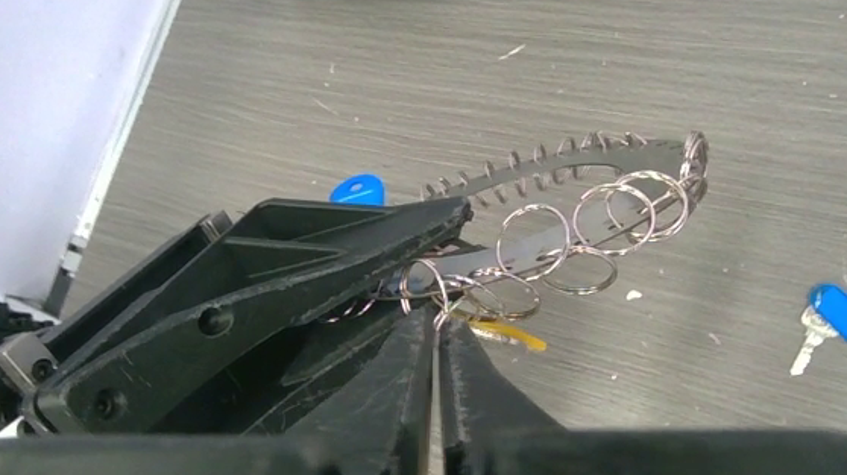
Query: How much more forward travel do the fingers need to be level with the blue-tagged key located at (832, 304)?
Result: 0.174m.
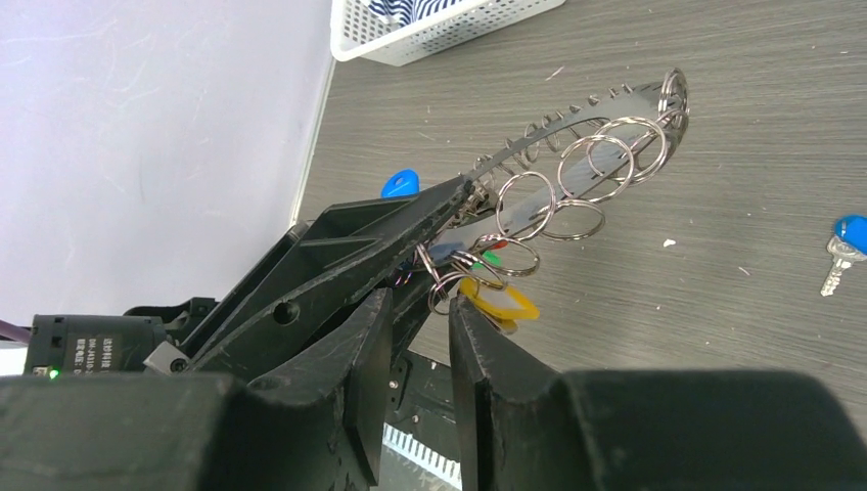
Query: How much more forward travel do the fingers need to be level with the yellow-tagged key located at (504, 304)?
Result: 0.012m.
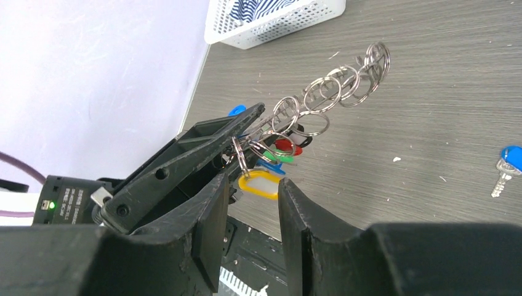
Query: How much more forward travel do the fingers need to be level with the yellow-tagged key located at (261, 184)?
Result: 0.017m.
